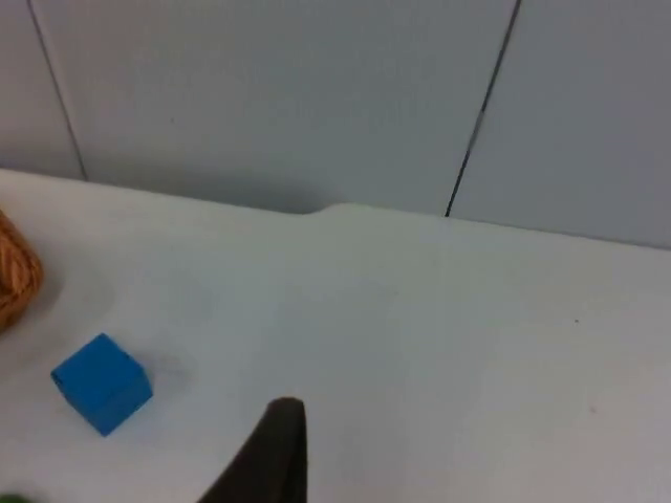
[request] How far does the surface at [53, 89] lie from the point of view of this shot in centimeters?
[reply] 61.7
[request] How far does the surface at [445, 123] lie from the point of view of this shot in centimeters?
[reply] 58.2
[request] How far does the surface at [615, 64] lie from the point of view of this shot in centimeters?
[reply] 51.2
[request] How far does the surface at [61, 482] lie from the point of view of this shot in centimeters?
[reply] 48.4
[request] How far does the solid blue wooden cube at [101, 383] lie from the point of view of this shot in centimeters?
[reply] 48.3
[request] How far does the surface at [516, 396] lie from the point of view of this shot in centimeters?
[reply] 56.0
[request] How far from the camera would you say the surface at [215, 353] is in centimeters?
[reply] 56.1
